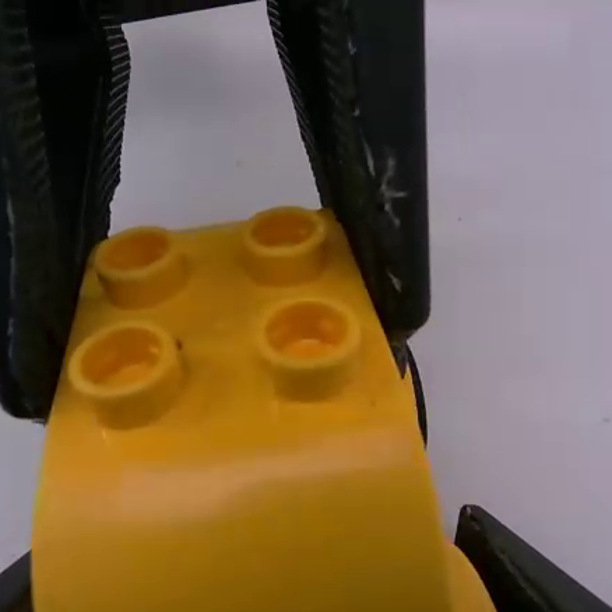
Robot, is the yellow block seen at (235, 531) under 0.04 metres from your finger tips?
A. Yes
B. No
B.
